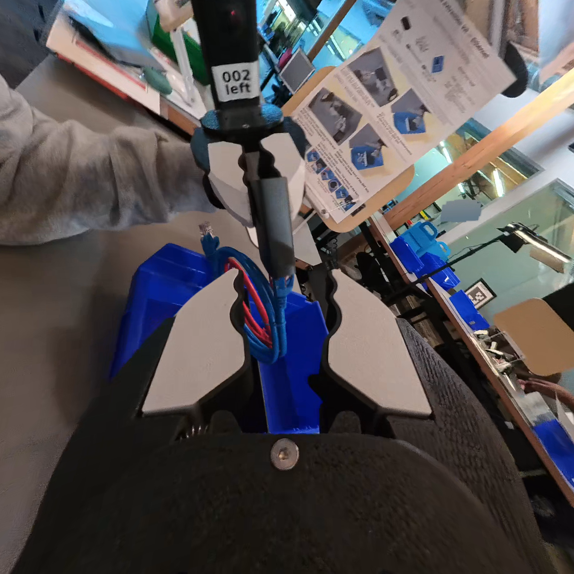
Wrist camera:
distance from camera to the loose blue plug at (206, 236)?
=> 8.2 in
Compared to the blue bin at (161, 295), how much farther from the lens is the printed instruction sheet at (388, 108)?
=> 8.3 in
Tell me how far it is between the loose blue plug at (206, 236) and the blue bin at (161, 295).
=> 6.9 in
